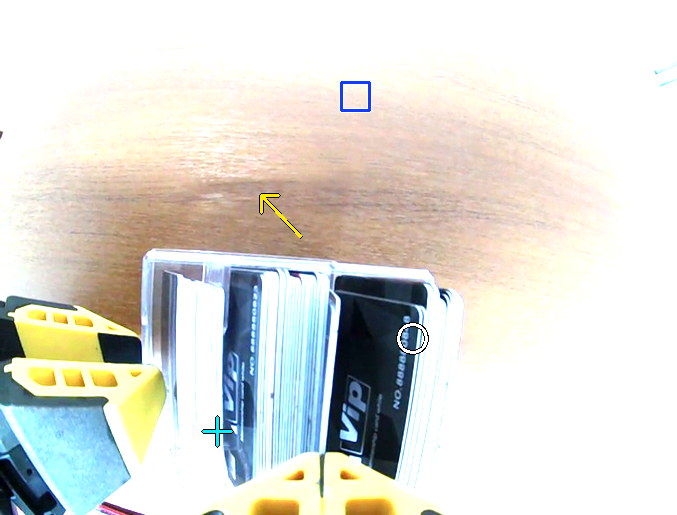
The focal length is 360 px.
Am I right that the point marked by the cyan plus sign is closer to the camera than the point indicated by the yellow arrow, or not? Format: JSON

{"estimate": true}

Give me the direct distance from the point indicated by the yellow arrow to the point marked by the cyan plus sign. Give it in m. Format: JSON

{"estimate_m": 0.110}

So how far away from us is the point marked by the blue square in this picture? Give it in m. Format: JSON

{"estimate_m": 0.173}

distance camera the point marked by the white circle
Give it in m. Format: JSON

{"estimate_m": 0.101}

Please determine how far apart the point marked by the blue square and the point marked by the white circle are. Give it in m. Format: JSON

{"estimate_m": 0.136}

